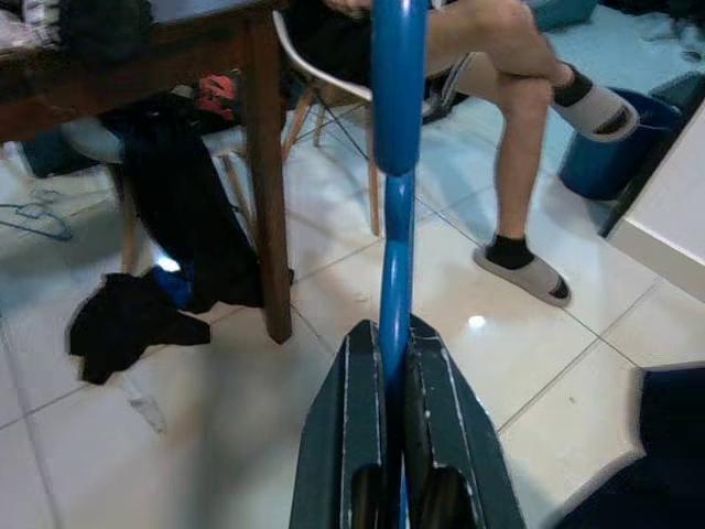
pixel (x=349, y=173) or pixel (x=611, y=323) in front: Pixel (x=611, y=323)
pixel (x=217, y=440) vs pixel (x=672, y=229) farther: Pixel (x=672, y=229)
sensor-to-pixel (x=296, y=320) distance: 102.5 centimeters
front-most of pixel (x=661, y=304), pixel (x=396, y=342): Pixel (x=396, y=342)
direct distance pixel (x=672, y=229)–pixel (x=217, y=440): 118.4 centimeters
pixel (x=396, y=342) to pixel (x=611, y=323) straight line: 117.4 centimeters
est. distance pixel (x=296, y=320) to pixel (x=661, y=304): 91.6 centimeters
